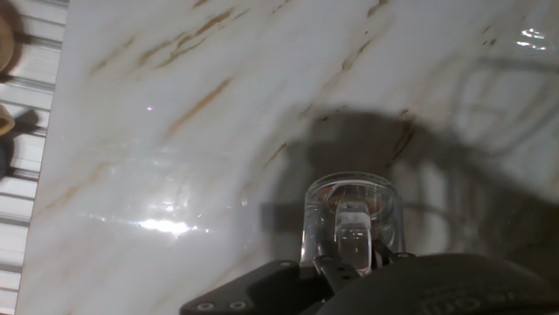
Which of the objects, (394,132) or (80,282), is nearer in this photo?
(80,282)

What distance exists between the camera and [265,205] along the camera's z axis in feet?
1.401

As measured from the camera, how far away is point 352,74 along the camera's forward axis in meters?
0.452

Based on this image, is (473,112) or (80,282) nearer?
(80,282)

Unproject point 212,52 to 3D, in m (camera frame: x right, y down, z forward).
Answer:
(-0.078, -0.115, 0.428)

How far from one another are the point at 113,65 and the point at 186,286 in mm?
241

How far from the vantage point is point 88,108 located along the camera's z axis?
405 mm

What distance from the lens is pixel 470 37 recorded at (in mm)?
479

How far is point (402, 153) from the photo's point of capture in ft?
1.495

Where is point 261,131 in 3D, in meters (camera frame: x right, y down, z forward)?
(-0.026, -0.030, 0.431)

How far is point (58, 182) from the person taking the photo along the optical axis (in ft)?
1.301

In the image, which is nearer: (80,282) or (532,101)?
(80,282)

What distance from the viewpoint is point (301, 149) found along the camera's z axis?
0.437 m

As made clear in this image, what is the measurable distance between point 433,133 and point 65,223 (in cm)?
40.9

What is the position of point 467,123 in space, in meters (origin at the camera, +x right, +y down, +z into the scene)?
(0.217, -0.042, 0.471)

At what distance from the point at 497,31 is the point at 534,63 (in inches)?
2.47

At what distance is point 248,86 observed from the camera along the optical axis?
0.432 meters

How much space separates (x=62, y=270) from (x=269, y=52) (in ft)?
1.012

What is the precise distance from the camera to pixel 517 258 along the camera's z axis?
47.0 cm

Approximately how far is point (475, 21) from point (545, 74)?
0.367ft

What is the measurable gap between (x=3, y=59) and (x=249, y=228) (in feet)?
0.960
